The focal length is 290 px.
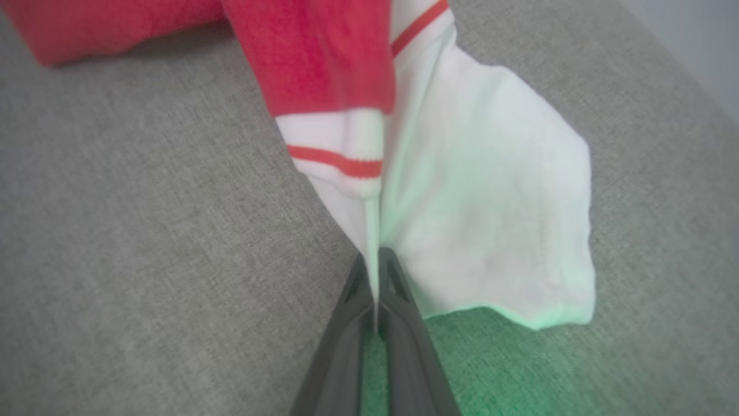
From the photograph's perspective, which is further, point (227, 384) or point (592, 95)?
point (592, 95)

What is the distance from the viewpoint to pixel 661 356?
0.287 feet

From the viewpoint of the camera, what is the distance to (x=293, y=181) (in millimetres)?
91

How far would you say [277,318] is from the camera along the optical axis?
8.3cm

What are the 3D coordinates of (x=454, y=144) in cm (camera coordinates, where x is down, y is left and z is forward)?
(-2.0, -2.8, 9.1)

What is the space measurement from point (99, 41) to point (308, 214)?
95 mm

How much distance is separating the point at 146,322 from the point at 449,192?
3.86 inches

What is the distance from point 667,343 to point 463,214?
0.268 ft

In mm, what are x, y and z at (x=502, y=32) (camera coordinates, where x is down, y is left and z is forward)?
(-70, -54, 111)

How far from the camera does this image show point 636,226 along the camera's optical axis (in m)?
0.097

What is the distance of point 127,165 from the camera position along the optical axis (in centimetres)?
9.0

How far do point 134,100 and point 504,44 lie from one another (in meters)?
0.136

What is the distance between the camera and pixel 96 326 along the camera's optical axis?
81mm

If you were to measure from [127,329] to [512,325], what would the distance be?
114 mm

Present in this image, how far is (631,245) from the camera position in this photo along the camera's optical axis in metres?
0.095

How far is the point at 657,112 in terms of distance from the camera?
4.33 inches

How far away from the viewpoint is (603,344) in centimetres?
8.7

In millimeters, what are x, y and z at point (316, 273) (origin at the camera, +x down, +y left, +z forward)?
(20, 15, 86)

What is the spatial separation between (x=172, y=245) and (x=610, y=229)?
0.143 metres
